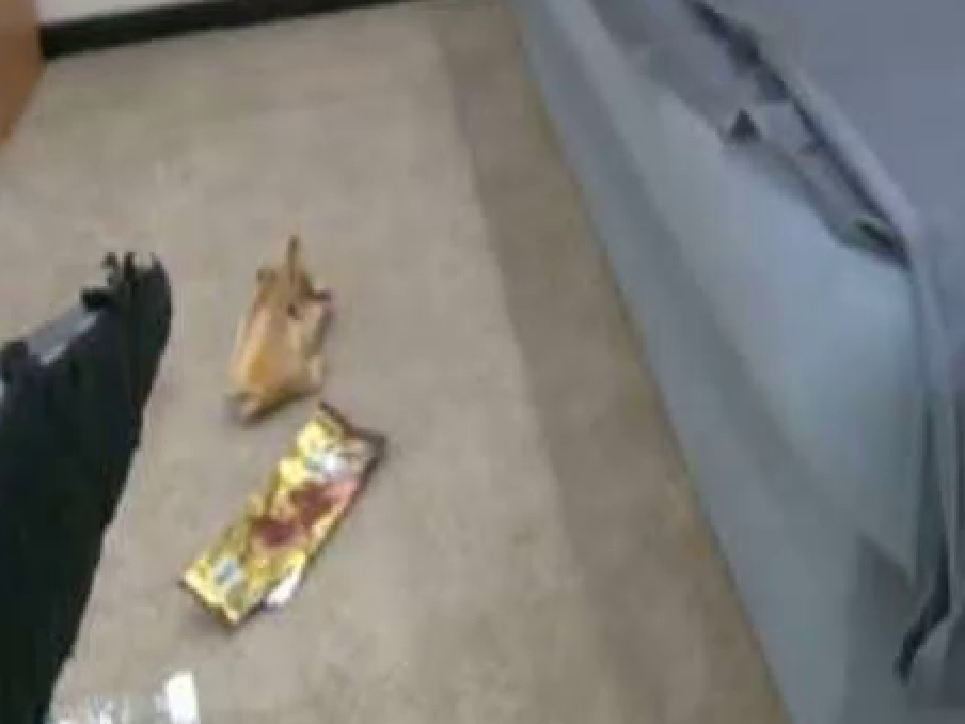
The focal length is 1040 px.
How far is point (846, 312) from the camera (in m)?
0.522
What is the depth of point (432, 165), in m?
1.407
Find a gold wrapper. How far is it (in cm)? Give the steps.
Pixel: (293, 513)
Edges: (214, 610), (360, 429)
Span in pixels = √((360 − 214)² + (610 − 429)²) = 233 px
Physical span ≈ 19.7 cm
Distance = focal length × physical span / span in pixels = 1040 × 19.7 / 233 = 87.9 cm
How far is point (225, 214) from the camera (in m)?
1.343
